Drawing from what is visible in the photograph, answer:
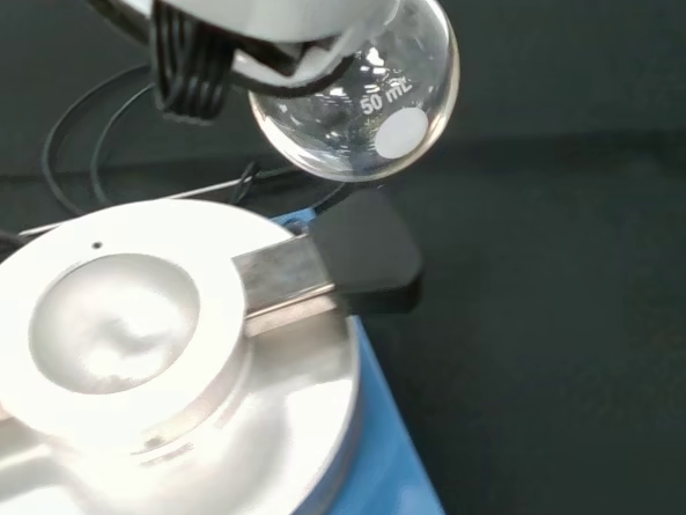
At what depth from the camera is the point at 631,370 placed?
13.08 inches

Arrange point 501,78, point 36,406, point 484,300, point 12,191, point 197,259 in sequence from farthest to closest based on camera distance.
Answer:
point 501,78
point 12,191
point 484,300
point 197,259
point 36,406

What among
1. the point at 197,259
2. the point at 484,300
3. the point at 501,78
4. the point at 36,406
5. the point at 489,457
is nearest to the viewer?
the point at 36,406

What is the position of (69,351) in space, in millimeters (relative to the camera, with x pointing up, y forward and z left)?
(-29, 220, 85)

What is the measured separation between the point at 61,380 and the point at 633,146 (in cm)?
34.4

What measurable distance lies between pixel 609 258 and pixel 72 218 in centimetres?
28.8

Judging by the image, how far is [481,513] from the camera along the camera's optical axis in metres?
0.294

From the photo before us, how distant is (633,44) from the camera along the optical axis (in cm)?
47.6

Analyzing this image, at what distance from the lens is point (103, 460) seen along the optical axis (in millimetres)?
208

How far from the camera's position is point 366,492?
0.787ft

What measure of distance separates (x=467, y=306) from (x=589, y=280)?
6.5 cm

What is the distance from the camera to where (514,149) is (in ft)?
1.374

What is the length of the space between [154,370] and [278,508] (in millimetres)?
57

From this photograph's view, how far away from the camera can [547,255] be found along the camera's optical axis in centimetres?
37.2

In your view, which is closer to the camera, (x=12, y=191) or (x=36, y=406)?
(x=36, y=406)

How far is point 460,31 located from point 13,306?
0.366 m

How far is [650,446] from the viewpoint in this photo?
0.310 m

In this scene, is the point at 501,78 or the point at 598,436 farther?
the point at 501,78

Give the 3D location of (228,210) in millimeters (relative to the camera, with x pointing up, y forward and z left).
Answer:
(18, 273, 44)

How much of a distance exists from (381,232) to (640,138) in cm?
25.7

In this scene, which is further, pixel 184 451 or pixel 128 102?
pixel 128 102

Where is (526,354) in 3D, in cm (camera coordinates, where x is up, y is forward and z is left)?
(-4.6, 33.8, -8.7)

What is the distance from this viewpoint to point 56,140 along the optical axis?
1.400ft
